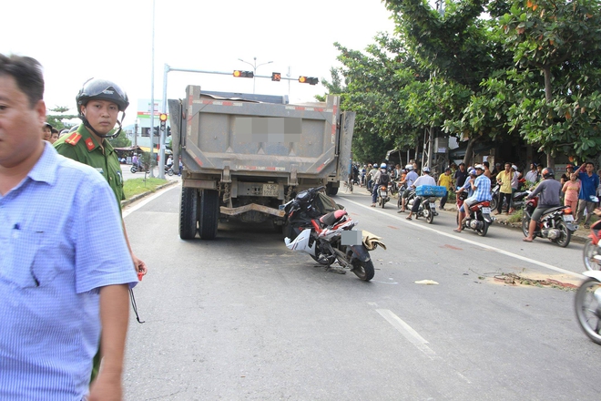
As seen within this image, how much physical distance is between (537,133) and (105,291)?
44.6ft

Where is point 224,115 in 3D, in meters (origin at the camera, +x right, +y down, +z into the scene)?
(-1.24, -1.39, 8.67)

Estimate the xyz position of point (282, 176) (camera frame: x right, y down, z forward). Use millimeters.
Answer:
(-296, -402, 8844)

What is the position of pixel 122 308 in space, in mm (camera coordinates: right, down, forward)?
(-547, 332, 1633)

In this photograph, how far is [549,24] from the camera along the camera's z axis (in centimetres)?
1259

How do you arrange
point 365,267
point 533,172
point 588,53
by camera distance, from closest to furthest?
point 365,267, point 588,53, point 533,172

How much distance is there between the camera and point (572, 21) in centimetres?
1238

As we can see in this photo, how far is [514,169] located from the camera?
18.3 metres

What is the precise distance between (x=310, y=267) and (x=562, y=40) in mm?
8969

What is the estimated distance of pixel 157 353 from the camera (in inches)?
160

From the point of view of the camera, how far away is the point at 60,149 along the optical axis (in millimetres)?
2947

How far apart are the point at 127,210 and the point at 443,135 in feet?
51.2

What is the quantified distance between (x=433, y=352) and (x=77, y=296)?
336cm

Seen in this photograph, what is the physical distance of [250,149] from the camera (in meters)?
8.77

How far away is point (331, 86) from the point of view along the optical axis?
3994 centimetres

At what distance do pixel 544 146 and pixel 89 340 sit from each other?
1372 cm

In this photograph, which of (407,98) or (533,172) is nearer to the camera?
(533,172)

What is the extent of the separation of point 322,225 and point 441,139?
665 inches

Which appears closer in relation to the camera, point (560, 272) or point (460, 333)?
point (460, 333)

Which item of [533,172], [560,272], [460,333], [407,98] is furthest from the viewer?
[407,98]

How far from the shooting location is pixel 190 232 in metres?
9.41

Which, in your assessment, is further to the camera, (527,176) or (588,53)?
(527,176)

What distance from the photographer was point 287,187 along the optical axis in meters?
9.23
